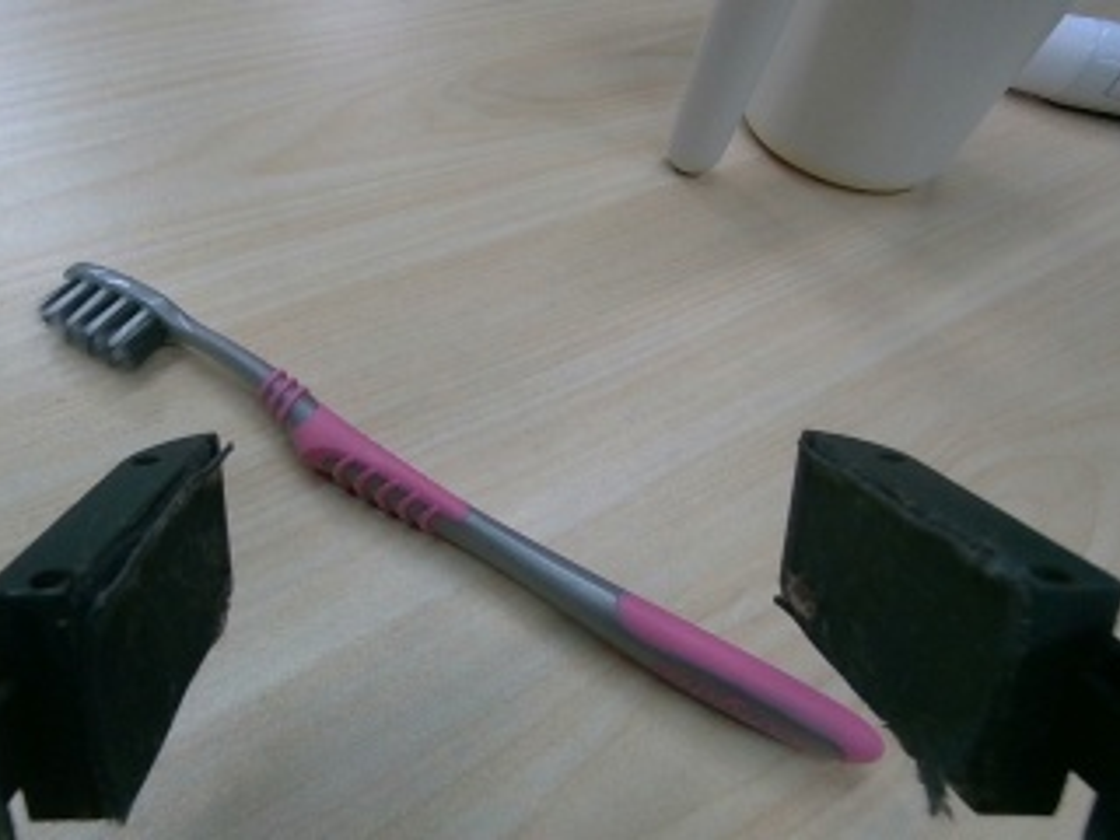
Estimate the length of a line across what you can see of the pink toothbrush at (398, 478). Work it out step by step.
Actual span: about 18.4 cm
Edge pixels: (64, 287), (878, 754)
Span in the image = sqrt((878 - 64)^2 + (754 - 287)^2) = 938 px
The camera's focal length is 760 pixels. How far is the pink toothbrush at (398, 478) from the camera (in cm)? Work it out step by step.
Depth = focal length * actual span / span in the image = 760 * 18.4 / 938 = 14.9 cm
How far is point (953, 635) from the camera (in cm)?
7.2
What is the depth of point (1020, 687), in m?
0.066
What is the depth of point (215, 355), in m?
0.163
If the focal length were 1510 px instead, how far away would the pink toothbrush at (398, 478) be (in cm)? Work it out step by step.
Depth = focal length * actual span / span in the image = 1510 * 18.4 / 938 = 29.6 cm
